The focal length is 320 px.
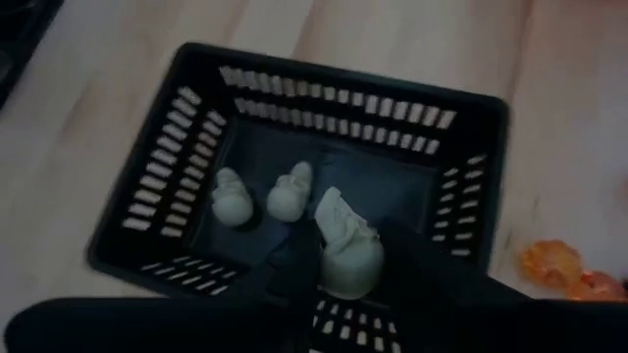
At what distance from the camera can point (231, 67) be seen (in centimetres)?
16.0

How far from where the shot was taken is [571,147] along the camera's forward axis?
17.3 centimetres

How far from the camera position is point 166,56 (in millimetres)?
223

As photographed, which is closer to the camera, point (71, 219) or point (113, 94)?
point (71, 219)

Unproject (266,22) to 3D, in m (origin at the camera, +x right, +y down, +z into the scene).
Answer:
(-0.035, -0.108, 0.220)

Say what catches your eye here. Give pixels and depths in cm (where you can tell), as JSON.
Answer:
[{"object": "pale skull", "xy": [348, 245], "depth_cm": 9.7}, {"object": "black mesh bin", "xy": [177, 211]}]

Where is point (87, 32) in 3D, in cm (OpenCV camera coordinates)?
(-17.3, -11.0, 23.8)

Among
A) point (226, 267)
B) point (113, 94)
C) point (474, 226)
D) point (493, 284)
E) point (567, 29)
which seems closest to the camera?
point (493, 284)

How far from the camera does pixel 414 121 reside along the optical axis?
153 mm

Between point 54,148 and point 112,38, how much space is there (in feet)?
0.293

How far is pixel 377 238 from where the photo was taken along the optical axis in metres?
0.102

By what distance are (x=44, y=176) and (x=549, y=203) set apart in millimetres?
306

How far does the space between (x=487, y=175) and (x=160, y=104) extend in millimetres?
148

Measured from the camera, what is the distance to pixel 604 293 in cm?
14.6

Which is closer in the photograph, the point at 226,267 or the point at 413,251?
the point at 413,251

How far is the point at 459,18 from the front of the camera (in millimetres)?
202

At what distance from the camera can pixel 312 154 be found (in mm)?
189

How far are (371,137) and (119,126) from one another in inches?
6.57
